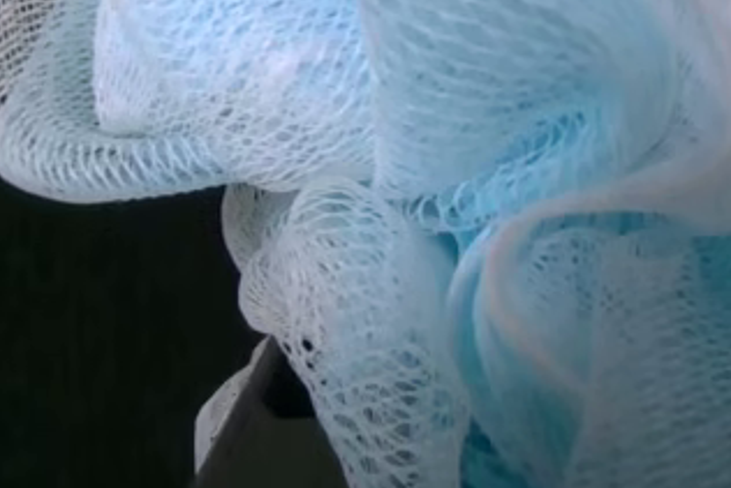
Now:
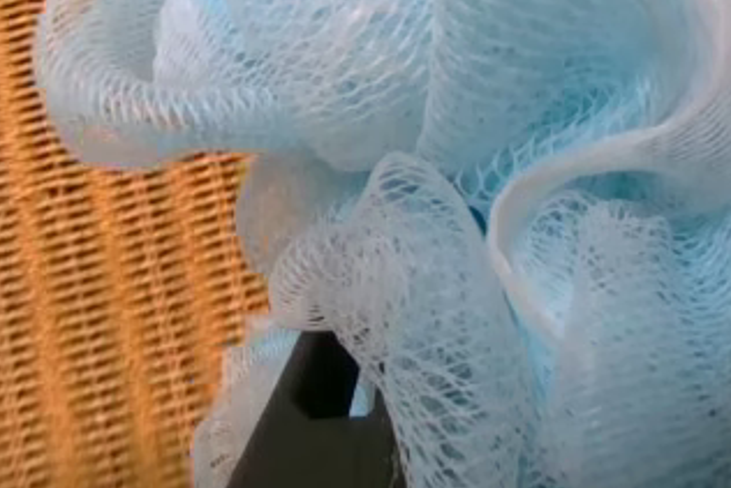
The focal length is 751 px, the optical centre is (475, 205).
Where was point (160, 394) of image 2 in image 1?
out of view
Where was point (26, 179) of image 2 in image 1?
out of view
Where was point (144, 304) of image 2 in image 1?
out of view
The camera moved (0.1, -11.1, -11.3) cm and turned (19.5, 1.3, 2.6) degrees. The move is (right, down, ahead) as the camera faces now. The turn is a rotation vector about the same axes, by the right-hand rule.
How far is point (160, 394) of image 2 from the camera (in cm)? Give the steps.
In image 1: out of view, so can't triangulate
Depth by eye ≈ 26.6 cm
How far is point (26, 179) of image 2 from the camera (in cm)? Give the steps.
In image 1: out of view, so can't triangulate
Depth by eye ≈ 28.4 cm
